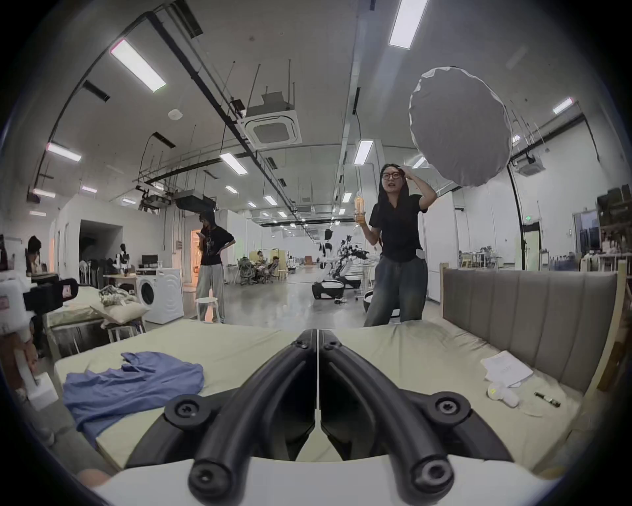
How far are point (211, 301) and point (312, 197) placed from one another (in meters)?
7.80

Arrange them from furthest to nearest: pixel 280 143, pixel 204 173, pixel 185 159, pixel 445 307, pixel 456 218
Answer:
1. pixel 204 173
2. pixel 185 159
3. pixel 280 143
4. pixel 456 218
5. pixel 445 307

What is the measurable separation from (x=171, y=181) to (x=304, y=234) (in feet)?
21.71

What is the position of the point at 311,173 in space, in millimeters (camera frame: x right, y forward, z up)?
(-190, 8192, 3700)

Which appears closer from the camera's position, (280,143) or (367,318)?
(367,318)

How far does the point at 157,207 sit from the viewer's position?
232.62 inches

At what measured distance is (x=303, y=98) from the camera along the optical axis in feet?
13.49

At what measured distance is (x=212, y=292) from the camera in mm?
2422

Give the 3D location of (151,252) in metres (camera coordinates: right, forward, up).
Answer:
(-6.631, 5.652, 0.045)

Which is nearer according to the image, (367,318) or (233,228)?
(367,318)

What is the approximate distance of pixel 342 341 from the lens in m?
0.93

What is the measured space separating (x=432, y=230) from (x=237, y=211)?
816.6cm

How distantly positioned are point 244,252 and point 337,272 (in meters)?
4.42

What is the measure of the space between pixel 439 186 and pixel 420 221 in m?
6.68

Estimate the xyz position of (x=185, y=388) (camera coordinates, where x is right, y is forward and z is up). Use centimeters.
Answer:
(-44.8, 42.9, -46.6)

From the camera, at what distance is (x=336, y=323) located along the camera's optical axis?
8.367ft

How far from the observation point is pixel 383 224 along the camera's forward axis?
1271 millimetres

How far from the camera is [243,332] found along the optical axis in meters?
1.07

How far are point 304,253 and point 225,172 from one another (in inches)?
204.94

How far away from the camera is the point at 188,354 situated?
27.37 inches

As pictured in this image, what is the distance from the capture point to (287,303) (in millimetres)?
3981

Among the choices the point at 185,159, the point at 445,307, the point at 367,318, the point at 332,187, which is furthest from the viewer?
the point at 332,187

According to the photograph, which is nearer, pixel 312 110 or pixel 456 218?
pixel 456 218
